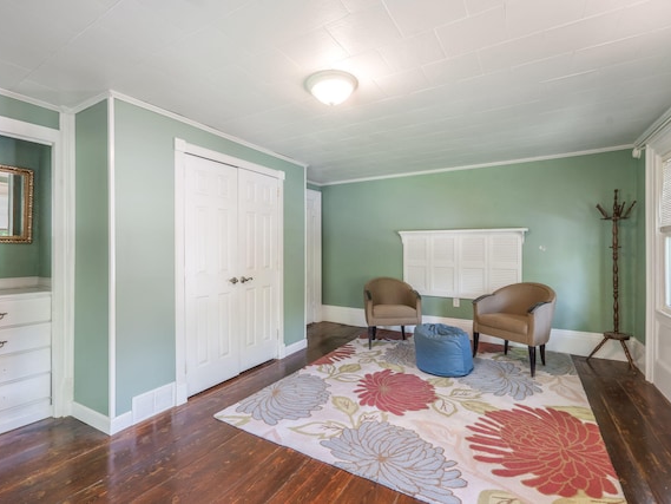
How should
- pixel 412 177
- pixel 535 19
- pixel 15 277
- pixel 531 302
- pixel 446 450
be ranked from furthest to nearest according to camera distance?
pixel 412 177, pixel 531 302, pixel 15 277, pixel 446 450, pixel 535 19

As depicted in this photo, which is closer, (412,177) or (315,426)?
(315,426)

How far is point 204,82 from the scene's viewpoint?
2.18 metres

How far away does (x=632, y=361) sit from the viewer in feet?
11.9

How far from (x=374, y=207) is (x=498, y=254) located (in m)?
1.84

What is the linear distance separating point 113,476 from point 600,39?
3554 millimetres

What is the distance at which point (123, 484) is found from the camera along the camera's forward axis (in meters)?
1.78

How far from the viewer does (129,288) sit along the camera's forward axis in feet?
7.77

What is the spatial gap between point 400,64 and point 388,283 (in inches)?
123

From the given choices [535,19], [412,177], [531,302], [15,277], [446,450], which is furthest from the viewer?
[412,177]

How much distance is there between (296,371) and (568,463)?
226 centimetres

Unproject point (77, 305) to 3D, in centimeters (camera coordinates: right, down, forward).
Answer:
(-196, 40, 247)

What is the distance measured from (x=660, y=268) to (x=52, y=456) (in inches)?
192

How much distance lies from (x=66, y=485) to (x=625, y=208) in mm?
5373

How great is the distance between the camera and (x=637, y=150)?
3.58 metres

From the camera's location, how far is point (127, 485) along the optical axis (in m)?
1.78

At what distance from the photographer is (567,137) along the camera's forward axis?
345 cm

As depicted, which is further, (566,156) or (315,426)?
(566,156)

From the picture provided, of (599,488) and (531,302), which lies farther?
(531,302)

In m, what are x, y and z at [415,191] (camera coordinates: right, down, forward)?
(1.14, -0.86, 4.89)

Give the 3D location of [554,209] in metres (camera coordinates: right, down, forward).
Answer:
(2.61, -0.51, 4.14)

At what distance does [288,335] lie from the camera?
403 centimetres

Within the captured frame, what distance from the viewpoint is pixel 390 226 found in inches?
201
